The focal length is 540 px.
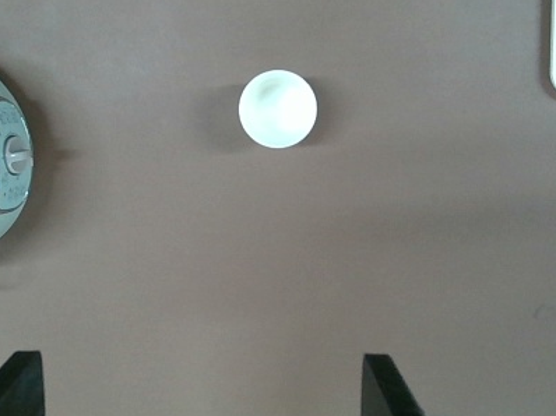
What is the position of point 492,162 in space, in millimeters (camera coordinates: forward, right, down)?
(637, 244, -53)

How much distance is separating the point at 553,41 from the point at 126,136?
19.24 inches

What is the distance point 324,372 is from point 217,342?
0.454 feet

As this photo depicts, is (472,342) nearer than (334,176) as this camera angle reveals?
No

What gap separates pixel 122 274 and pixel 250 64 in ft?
0.970

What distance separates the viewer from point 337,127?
625 millimetres

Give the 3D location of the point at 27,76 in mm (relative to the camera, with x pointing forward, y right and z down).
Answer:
(602, -293, -154)

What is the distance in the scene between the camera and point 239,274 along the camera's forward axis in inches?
25.96

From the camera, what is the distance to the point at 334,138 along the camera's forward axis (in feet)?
2.059

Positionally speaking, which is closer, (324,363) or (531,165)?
(531,165)

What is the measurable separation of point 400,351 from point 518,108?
1.044 ft

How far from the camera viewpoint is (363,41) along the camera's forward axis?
605 millimetres

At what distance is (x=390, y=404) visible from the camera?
0.127 meters

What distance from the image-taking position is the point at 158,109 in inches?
24.22

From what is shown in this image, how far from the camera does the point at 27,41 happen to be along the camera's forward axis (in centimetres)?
59.4

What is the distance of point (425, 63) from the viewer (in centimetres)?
61.2

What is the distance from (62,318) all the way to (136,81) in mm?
311

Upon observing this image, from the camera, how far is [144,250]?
25.60 inches

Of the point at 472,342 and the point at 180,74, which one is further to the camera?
the point at 472,342

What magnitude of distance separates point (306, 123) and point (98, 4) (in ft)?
0.906

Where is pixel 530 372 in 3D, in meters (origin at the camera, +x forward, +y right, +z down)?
(0.694, 0.306, 0.199)
